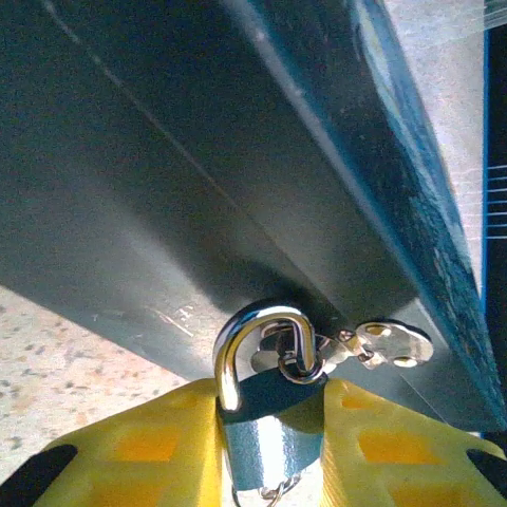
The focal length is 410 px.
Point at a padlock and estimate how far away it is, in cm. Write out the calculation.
Position in the image: (269, 414)
Edge pixels: (217, 399), (322, 395)
Span in the image = √((322 − 217)² + (399 − 395)²) = 105 px
Real span ≈ 2.1 cm
Distance from the camera = focal length × real span ÷ span in the image = 410 × 2.1 ÷ 105 = 8.2 cm
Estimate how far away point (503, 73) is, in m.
0.647
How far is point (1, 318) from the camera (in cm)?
11.6
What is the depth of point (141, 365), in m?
0.151
